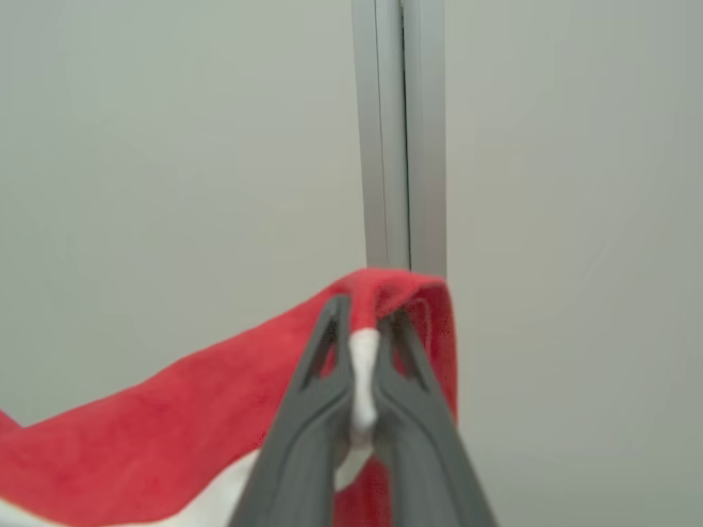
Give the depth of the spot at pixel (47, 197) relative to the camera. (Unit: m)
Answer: Close to 0.483 meters.
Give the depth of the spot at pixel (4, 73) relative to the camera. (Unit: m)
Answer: Close to 0.463 meters.
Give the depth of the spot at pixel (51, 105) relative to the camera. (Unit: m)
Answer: Close to 0.461 meters.
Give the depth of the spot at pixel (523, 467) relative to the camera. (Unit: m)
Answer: Close to 0.465 meters.
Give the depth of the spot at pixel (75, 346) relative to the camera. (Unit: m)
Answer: Close to 0.512 meters.
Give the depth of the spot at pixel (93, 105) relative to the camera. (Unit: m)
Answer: Close to 0.452 meters.
